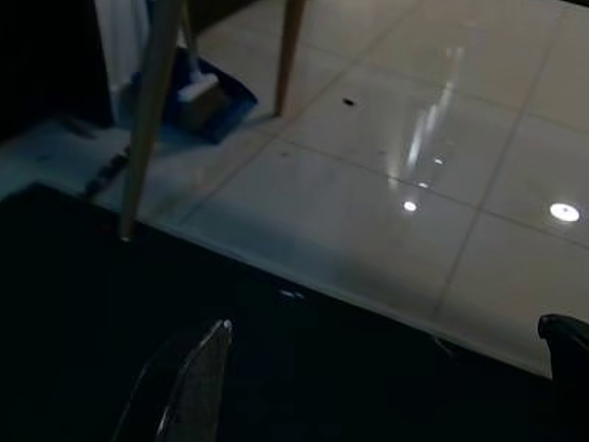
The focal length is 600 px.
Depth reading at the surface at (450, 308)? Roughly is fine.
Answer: around 4 ft
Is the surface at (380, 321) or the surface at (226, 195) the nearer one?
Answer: the surface at (380, 321)
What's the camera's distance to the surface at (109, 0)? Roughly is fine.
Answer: around 4 ft
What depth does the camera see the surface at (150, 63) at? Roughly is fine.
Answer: around 3 ft
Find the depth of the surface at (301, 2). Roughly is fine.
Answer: around 4 ft
